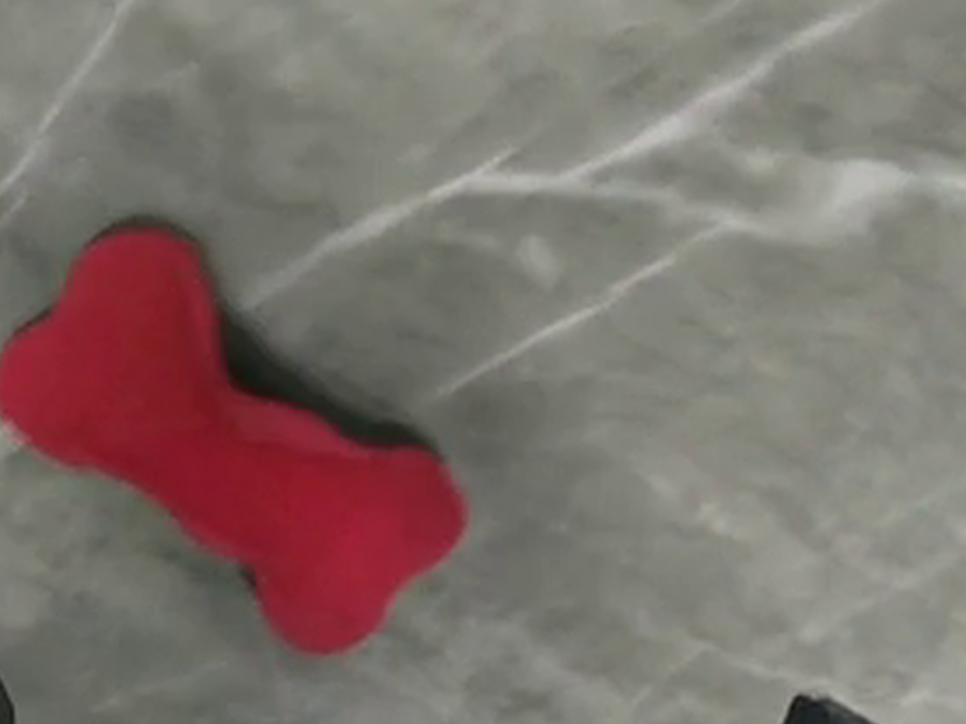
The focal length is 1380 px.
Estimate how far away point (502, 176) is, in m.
0.216
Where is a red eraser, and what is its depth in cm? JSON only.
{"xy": [113, 382], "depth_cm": 19.4}
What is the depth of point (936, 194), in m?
0.233
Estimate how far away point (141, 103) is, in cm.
20.0
